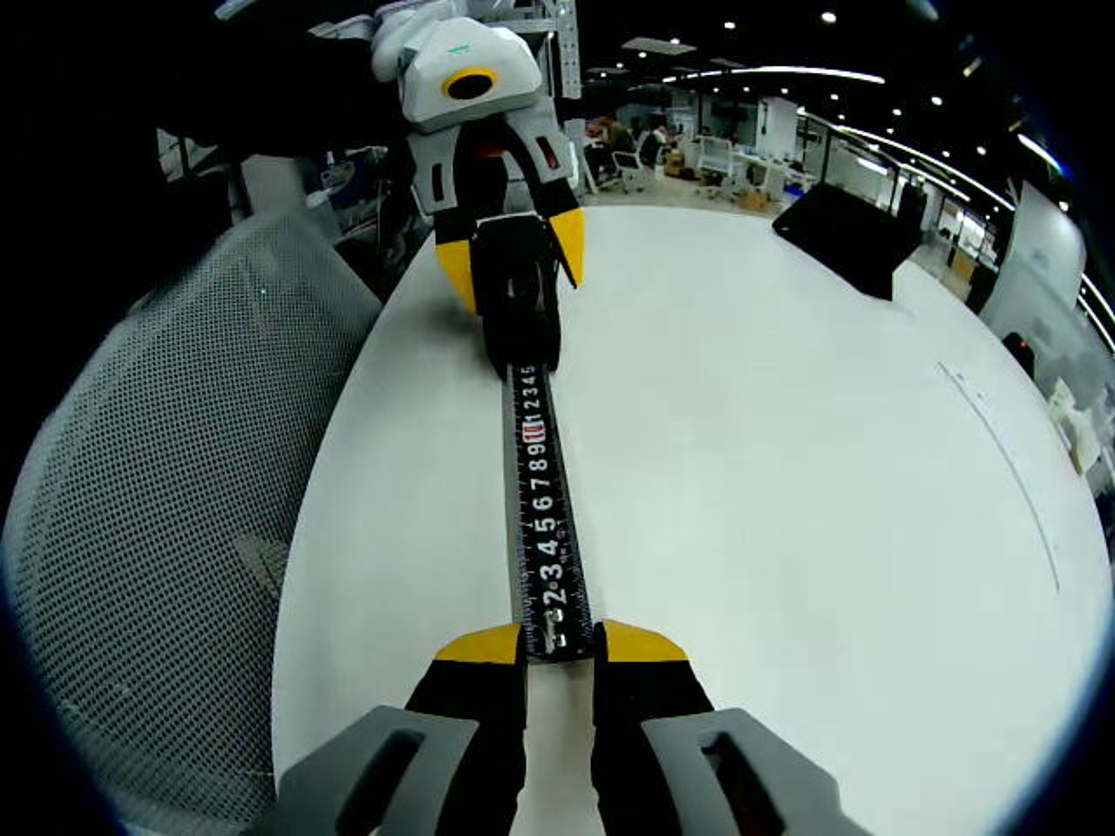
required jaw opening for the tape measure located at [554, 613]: 0.024 meters
